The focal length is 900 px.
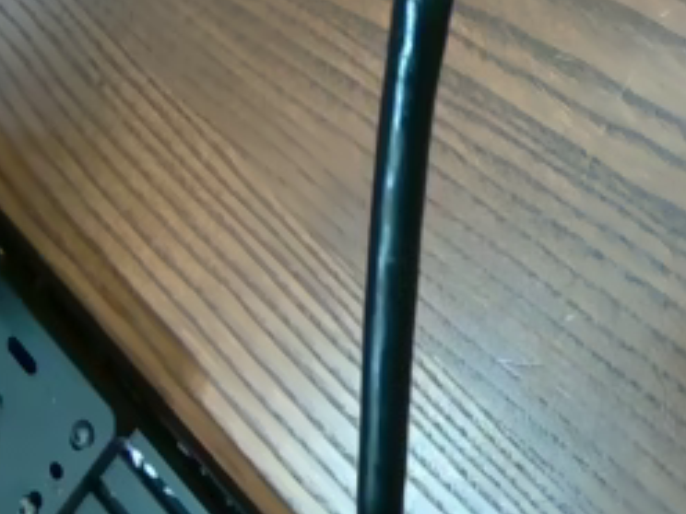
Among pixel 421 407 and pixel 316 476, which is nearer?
pixel 421 407

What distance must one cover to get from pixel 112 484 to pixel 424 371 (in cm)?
11.8

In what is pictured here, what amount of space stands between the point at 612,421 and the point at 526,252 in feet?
0.17

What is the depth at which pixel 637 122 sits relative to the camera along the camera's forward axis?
23.3 centimetres

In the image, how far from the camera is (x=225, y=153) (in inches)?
11.66

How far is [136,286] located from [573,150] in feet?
0.53

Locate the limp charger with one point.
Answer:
(394, 239)

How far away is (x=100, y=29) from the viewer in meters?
0.32

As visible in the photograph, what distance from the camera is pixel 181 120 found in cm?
30.4

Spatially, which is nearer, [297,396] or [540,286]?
[540,286]

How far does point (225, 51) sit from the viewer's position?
0.29 m

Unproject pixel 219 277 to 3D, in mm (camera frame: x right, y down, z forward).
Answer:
(-40, 7, 301)

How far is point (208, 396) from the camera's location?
30.9 cm

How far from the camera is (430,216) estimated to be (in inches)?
10.38

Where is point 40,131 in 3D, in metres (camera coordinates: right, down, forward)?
(-0.110, -0.046, 0.334)

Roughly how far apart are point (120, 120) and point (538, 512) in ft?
0.62

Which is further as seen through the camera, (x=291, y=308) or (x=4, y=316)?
(x=4, y=316)

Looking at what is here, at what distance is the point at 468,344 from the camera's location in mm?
261
